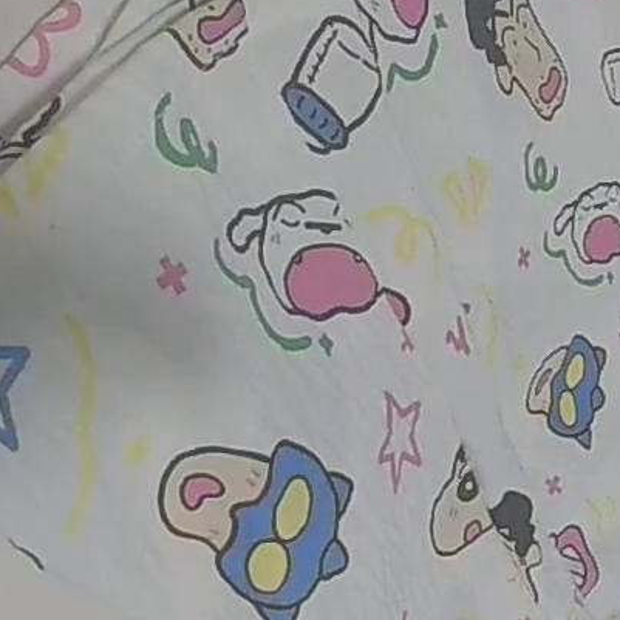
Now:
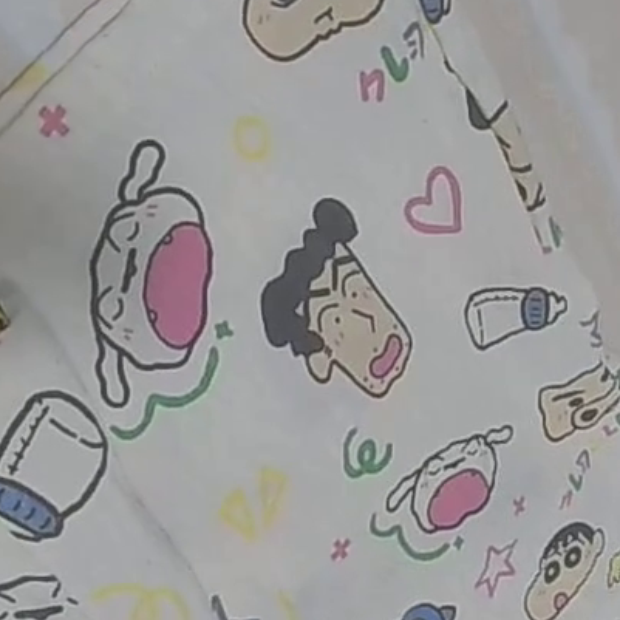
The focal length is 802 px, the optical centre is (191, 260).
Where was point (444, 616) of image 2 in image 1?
[597, 357]
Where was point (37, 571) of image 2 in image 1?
[322, 186]
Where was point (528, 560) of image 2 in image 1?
out of view
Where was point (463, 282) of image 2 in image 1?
[599, 38]
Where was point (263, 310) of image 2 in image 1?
[466, 13]
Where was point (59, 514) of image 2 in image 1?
[345, 127]
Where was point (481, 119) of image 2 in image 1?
out of view
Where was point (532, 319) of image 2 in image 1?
out of view
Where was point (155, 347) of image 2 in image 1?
[394, 21]
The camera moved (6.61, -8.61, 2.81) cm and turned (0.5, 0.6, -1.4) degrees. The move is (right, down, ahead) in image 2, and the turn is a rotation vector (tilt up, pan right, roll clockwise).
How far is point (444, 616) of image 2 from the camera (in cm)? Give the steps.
In image 1: (597, 357)
Lens distortion: too large to triangulate
Estimated depth ≈ 27.2 cm
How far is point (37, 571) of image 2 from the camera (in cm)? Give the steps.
In image 1: (322, 186)
Lens distortion: too large to triangulate
Estimated depth ≈ 17.0 cm
